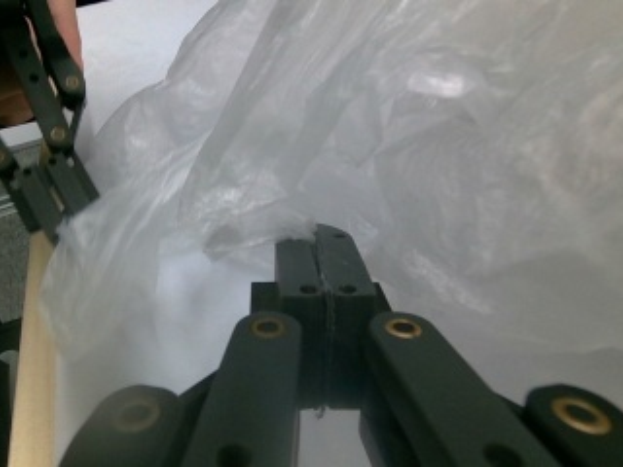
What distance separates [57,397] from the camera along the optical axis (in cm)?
14.4

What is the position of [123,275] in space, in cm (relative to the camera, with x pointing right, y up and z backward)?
(-7.0, -1.6, -15.2)

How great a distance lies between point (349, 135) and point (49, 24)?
122 millimetres

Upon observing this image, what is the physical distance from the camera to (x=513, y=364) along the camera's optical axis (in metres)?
0.16

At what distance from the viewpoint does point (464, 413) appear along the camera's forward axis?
0.05 meters

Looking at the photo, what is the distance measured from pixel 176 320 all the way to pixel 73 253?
4.7 centimetres

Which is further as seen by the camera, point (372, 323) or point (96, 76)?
point (96, 76)

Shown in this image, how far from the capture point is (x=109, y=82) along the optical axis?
0.899 ft

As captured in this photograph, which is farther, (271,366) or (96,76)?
(96,76)

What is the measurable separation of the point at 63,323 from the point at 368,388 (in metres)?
0.12

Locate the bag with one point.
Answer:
(491, 146)

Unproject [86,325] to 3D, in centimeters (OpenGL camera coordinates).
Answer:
(-8.3, -3.4, -14.9)

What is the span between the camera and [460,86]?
6.73 inches

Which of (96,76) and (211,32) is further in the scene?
(96,76)

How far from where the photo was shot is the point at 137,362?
5.70 inches

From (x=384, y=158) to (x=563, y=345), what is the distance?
0.09 metres

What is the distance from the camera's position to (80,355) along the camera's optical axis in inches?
5.83

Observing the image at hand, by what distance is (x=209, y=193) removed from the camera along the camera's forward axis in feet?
0.46
